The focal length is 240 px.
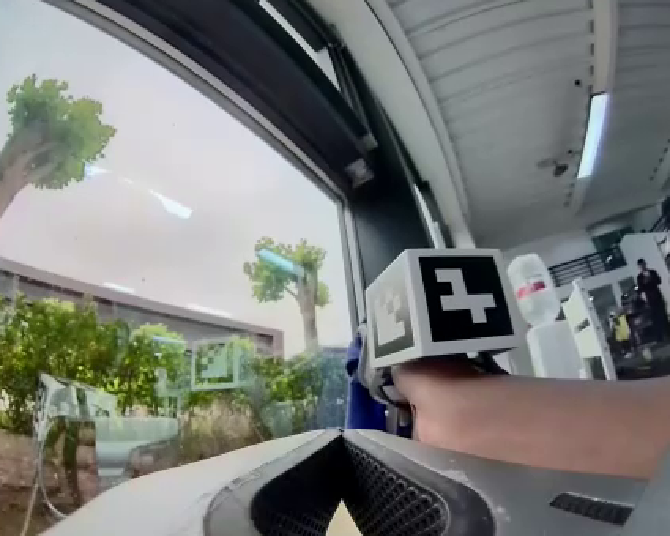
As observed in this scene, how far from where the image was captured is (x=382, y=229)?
0.395 metres

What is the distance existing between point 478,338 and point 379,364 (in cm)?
6.6

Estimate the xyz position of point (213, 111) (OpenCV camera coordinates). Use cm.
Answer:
(-16.5, -22.4, 29.3)

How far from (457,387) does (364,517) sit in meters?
0.083

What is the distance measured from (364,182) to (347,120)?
0.115 meters

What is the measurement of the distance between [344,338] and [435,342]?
253mm

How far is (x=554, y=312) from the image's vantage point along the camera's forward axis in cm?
121.3

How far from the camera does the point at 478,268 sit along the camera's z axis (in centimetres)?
12.7

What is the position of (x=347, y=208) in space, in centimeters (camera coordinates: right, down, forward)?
(2.4, -11.3, 45.6)

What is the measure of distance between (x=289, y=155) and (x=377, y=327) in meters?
0.332

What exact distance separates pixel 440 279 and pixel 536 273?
1.739 m

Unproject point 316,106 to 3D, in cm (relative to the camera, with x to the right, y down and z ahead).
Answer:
(-2.8, -24.4, 33.6)

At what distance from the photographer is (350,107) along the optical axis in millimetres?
393

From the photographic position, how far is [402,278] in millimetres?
134

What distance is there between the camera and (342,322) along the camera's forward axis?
0.361m

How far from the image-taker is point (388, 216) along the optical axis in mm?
398

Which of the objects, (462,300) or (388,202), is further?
(388,202)

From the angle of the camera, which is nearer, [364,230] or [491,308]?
[491,308]

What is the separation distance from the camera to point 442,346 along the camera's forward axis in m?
0.108

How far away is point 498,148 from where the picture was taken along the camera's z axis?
235.0 centimetres

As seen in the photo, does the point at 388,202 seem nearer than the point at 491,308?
No
